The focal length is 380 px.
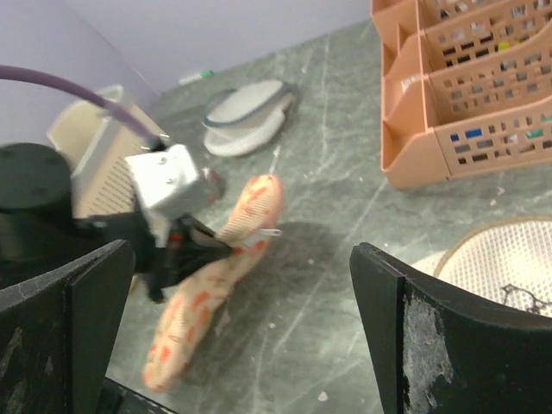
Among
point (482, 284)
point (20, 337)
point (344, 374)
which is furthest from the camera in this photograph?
point (344, 374)

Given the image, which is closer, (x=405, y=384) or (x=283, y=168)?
(x=405, y=384)

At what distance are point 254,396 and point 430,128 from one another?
355 mm

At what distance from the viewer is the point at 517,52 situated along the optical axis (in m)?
0.384

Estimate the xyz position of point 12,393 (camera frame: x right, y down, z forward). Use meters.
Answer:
(-0.054, 0.038, 0.073)

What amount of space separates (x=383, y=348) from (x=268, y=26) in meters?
0.781

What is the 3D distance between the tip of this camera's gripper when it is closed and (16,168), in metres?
0.168

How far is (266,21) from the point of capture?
2.500ft

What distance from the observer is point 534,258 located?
33.8 cm

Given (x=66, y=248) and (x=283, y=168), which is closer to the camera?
(x=66, y=248)

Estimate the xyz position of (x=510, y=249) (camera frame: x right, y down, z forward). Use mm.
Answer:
(214, 39, 354)

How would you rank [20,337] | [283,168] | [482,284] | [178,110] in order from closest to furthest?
[20,337] < [482,284] < [283,168] < [178,110]

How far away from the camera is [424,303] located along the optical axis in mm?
86

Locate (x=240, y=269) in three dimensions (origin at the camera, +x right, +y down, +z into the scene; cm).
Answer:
(-4.5, 7.7, 46.1)

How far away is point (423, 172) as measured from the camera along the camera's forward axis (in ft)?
1.444

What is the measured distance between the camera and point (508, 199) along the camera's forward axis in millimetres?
399

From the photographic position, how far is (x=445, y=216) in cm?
42.6

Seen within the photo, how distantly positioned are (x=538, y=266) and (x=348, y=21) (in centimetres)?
55.9

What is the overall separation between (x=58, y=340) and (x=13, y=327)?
0.76 inches

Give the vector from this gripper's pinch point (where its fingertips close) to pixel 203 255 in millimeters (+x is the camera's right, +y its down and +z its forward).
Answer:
(-59, 30, 221)

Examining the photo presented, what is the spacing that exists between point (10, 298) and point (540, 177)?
0.458 metres

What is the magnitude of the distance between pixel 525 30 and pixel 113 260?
520 mm

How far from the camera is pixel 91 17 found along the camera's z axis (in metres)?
0.897

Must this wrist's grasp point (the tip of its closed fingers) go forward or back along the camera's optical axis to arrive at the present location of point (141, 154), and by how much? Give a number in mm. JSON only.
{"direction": "forward", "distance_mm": 122}

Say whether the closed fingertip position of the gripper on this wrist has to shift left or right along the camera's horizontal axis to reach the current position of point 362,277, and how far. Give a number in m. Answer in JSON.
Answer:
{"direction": "right", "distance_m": 0.044}

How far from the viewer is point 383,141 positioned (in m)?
0.472

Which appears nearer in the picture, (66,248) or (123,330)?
(66,248)
